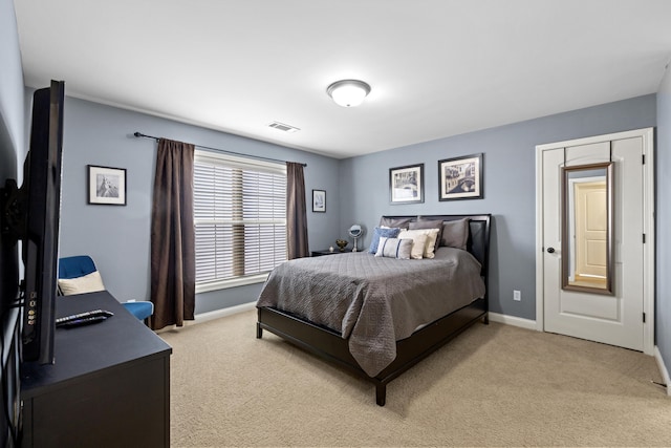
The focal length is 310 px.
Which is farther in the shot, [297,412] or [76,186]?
[76,186]

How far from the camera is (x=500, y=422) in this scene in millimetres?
1901

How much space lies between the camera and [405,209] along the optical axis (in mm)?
4656

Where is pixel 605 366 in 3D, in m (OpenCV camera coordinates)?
(2.30, 1.21, 2.61)

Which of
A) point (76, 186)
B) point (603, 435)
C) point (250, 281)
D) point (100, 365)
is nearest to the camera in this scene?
point (100, 365)

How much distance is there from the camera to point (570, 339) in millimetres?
3219

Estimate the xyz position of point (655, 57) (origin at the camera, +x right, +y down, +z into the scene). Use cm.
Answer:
(233, -121, 223)

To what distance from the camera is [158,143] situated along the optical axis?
133 inches

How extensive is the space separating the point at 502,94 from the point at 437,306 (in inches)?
80.7

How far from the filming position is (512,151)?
12.0ft

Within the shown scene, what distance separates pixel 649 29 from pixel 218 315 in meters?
4.62

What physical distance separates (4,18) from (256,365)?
256 cm

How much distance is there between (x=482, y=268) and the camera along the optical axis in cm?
373

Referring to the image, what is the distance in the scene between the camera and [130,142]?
3199mm

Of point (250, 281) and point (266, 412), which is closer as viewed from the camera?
point (266, 412)

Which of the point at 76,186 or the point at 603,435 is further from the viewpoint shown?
the point at 76,186

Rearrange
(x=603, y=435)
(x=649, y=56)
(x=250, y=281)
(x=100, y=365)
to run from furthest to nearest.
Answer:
1. (x=250, y=281)
2. (x=649, y=56)
3. (x=603, y=435)
4. (x=100, y=365)

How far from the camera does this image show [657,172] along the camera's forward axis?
8.93 ft

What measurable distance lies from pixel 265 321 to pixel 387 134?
2790 mm

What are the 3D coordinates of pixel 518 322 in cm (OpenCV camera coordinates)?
(215, 116, 360)

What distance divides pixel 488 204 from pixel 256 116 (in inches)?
117

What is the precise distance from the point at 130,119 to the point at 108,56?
1132mm

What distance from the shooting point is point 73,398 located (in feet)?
2.86
